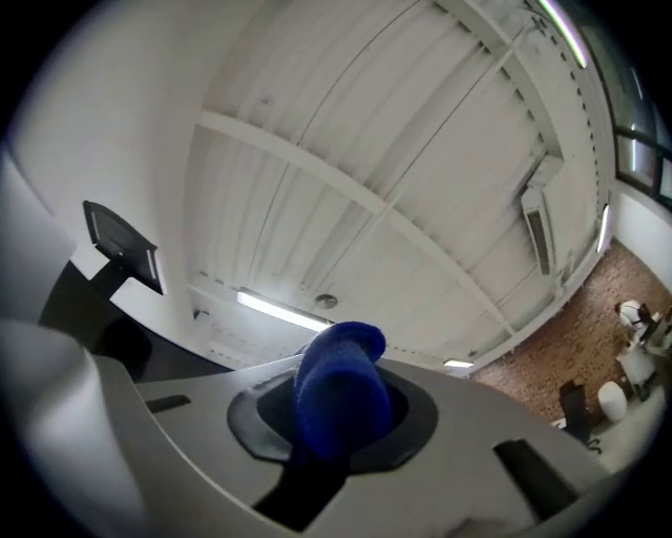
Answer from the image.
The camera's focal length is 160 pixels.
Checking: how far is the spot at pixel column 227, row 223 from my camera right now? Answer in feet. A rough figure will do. 4ft
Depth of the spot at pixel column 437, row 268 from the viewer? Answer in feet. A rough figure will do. 5ft
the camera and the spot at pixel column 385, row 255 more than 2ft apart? Yes
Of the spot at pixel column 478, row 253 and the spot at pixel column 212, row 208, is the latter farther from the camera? No
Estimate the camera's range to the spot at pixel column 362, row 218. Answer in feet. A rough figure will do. 4ft
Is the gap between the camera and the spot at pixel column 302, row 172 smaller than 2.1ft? No
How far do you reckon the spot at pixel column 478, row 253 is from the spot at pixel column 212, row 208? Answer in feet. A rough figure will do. 9ft
